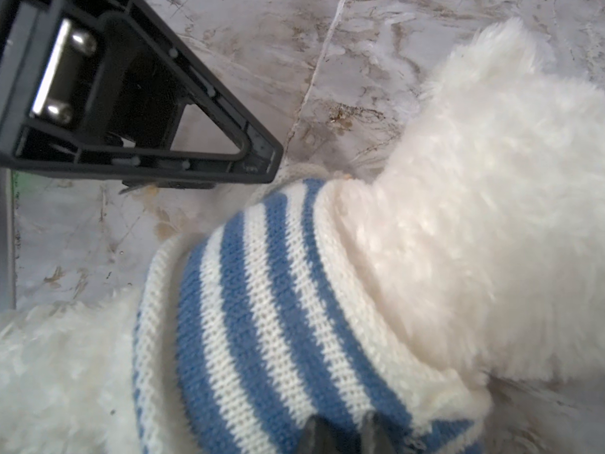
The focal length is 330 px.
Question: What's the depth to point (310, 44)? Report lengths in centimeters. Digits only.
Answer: 31.6

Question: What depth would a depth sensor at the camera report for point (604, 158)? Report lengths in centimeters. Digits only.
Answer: 8.9

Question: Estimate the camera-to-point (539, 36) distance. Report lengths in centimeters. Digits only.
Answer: 27.2

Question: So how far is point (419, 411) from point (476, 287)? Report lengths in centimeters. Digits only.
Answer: 3.6

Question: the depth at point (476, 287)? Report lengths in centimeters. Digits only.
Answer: 9.2

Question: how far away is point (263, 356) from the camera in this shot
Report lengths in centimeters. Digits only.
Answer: 9.3

